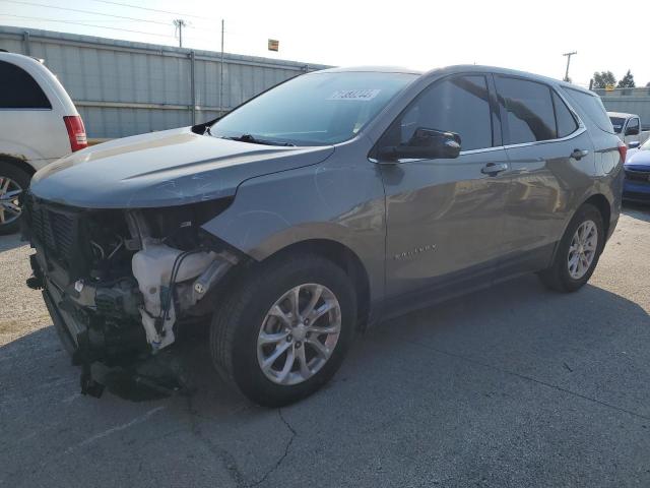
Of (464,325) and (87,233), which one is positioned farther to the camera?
(464,325)

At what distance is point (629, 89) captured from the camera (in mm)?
33938

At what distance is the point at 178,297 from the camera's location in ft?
8.14

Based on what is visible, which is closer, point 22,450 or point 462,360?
point 22,450

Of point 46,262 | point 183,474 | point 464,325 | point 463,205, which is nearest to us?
point 183,474

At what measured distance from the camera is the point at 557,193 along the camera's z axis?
13.9 feet

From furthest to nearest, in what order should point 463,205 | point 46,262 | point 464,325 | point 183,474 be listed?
point 464,325
point 463,205
point 46,262
point 183,474

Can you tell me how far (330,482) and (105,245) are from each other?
1.52 meters

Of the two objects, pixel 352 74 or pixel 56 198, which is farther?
pixel 352 74

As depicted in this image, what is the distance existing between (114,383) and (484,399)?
204cm

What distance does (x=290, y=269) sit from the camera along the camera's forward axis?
265 cm

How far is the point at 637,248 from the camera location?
22.4 feet

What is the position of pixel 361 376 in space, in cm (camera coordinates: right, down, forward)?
(22, 80, 324)

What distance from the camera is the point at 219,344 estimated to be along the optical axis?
258cm

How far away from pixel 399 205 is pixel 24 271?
3.66 m

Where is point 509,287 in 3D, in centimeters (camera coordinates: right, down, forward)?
(175, 41, 507)

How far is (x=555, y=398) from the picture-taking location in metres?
3.08

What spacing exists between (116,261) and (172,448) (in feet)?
3.03

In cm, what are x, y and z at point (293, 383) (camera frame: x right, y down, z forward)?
(-17, 74, 284)

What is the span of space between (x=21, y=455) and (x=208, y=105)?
13.3 metres

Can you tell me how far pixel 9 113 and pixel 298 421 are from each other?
527 centimetres

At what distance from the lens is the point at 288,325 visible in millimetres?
2760

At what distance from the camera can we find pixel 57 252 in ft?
9.14
